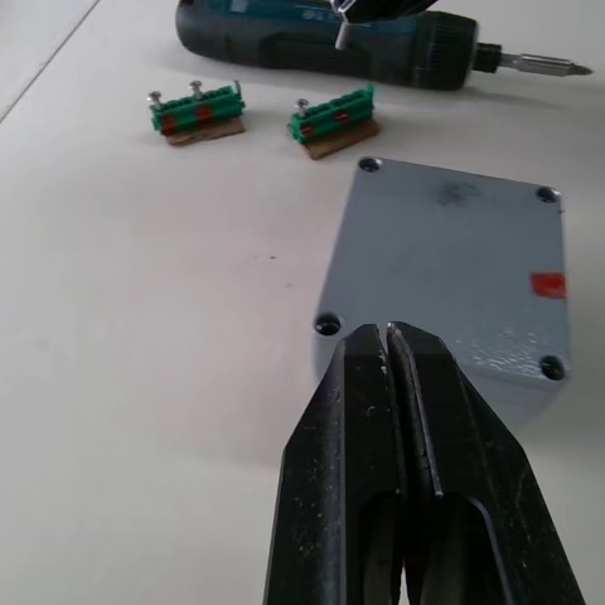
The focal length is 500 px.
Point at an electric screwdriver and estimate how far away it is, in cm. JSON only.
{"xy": [429, 49], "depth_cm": 26.5}
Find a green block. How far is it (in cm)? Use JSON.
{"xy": [353, 107], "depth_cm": 25.8}
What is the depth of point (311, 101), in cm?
28.6
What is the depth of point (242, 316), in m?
0.205
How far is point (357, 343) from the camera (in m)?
0.082
